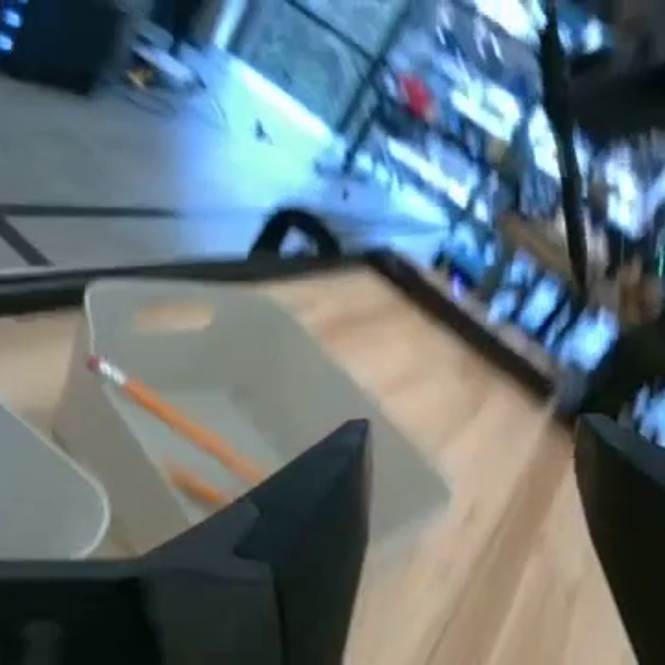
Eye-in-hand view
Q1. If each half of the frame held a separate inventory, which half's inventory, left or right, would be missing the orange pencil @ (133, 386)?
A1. right

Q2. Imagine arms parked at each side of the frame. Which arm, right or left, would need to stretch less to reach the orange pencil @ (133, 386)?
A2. left

